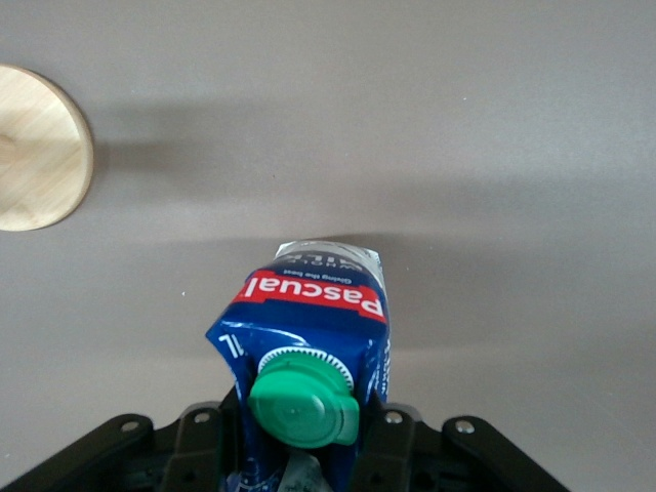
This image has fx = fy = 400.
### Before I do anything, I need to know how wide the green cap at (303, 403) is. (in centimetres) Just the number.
3.3

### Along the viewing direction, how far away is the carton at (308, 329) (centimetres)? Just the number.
12.2

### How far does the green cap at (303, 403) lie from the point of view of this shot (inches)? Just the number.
4.6

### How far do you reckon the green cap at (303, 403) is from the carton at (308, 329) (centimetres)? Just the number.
2.2

